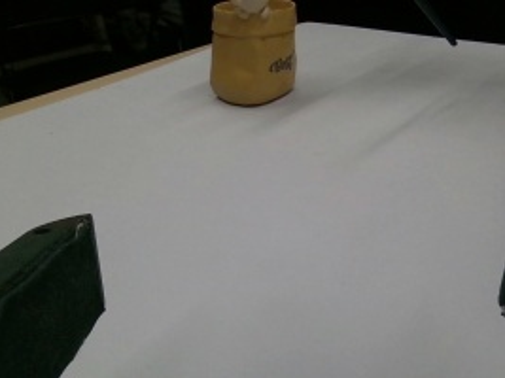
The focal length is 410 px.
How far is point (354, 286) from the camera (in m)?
0.196
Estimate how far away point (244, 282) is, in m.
0.200
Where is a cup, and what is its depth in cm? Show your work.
Position in the image: (252, 61)
Edges: (212, 53), (294, 53)
Size in the image = 294 - 212 = 82 px
Real size ≈ 7.3 cm
Distance from the camera = focal length * real size / size in the image = 410 * 7.3 / 82 = 36.5 cm
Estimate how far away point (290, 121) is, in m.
0.353
